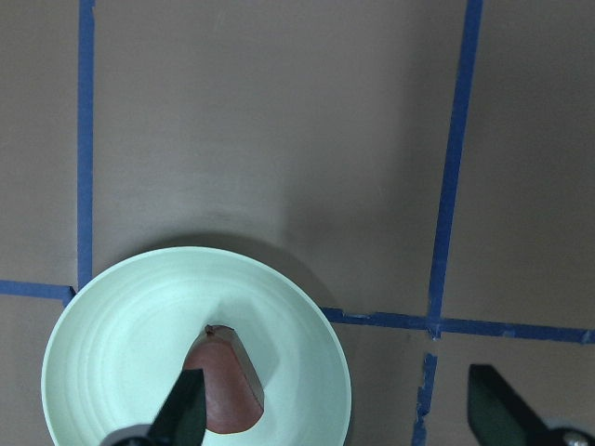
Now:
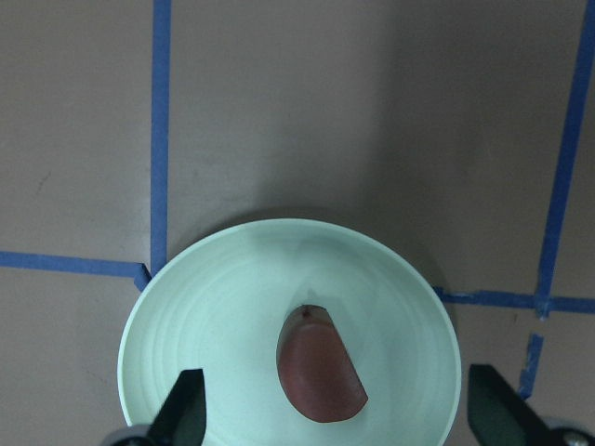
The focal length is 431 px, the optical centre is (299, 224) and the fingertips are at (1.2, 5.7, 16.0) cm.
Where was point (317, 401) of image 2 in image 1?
[217, 413]
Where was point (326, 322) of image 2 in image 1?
[226, 341]
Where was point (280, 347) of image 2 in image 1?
[185, 363]
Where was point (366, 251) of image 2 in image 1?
[265, 277]
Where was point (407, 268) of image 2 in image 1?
[300, 294]
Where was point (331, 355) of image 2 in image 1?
[227, 371]
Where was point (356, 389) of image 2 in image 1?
[252, 403]
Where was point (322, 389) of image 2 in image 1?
[221, 403]
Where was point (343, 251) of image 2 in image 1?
[249, 277]
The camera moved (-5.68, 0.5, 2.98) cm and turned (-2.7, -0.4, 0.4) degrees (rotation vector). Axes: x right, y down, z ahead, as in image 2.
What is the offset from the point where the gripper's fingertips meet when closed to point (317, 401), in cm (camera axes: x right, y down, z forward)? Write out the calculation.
Match in image 1: (217, 413)
Lens distortion: small
Without the rotation = (217, 413) rotated by (2.7, 0.4, -0.4) degrees = (223, 390)
Shift in x = 223 - 317 = -94 px
Pixels from centre = 223 - 299 = -76 px
Depth = (focal length * move right - pixels from centre * move ahead) / shift = (431 * (-5.68) - (-76) * 2.98) / (-94) = (-2448.08 - (-226.48)) / (-94) = -2221.6 / (-94) = 23.6 cm
Right of the camera = (x - centre x) * depth / focal length = (317 - 299) * 23.6 / 431 = 1.0 cm
Down from the camera = (y - centre y) * depth / focal length = (401 - 224) * 23.6 / 431 = 9.7 cm
From the fingertips = (right, down, depth) - fingertips = (1.0, 9.7, 23.6) - (1.2, 5.7, 16.0) = (-0.2, 4.0, 7.6) cm
Between the fingers? no
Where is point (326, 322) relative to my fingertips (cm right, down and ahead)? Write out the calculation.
Match in image 1: (226, 341)
Lens distortion: small
Without the rotation = (226, 341) rotated by (2.7, 0.4, -0.4) degrees = (231, 320)
Shift in x = 231 - 326 = -95 px
Pixels from centre = 231 - 299 = -68 px
Depth = (focal length * move right - pixels from centre * move ahead) / shift = (431 * (-5.68) - (-68) * 2.98) / (-95) = (-2448.08 - (-202.64)) / (-95) = -2245.44 / (-95) = 23.6 cm
Right of the camera = (x - centre x) * depth / focal length = (326 - 299) * 23.6 / 431 = 1.5 cm
Down from the camera = (y - centre y) * depth / focal length = (322 - 224) * 23.6 / 431 = 5.4 cm
From the fingertips = (right, down, depth) - fingertips = (1.5, 5.4, 23.6) - (1.2, 5.7, 16.0) = (0.3, -0.3, 7.6) cm
Between the fingers? no
